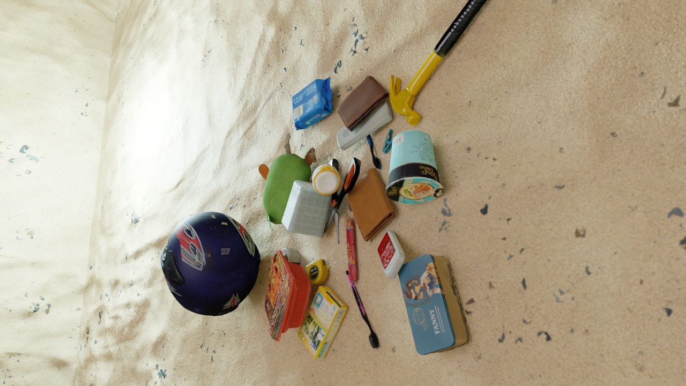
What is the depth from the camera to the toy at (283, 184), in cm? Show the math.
Edges: (313, 148), (266, 217)
True size across the line of sight ≈ 21.8 cm
Size in the image = √((313 − 266)² + (217 − 148)²) = 83 px
Focal length ≈ 490 px
Distance from the camera = focal length × true size ÷ size in the image = 490 × 21.8 ÷ 83 = 128.7 cm
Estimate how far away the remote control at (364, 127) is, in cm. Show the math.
Edges: (337, 143), (392, 109)
True size across the line of sight ≈ 14.9 cm
Size in the image = √((392 − 337)² + (143 − 109)²) = 65 px
Distance from the camera = focal length × true size ÷ size in the image = 490 × 14.9 ÷ 65 = 112.3 cm
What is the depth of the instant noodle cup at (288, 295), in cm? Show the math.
Edges: (293, 261), (277, 341)
True size across the line of sight ≈ 19.3 cm
Size in the image = √((293 − 277)² + (341 − 261)²) = 82 px
Distance from the camera = focal length × true size ÷ size in the image = 490 × 19.3 ÷ 82 = 115.3 cm
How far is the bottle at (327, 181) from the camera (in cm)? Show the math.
Edges: (325, 164), (325, 195)
True size across the line of sight ≈ 7.1 cm
Size in the image = 195 − 164 = 31 px
Distance from the camera = focal length × true size ÷ size in the image = 490 × 7.1 ÷ 31 = 112.2 cm
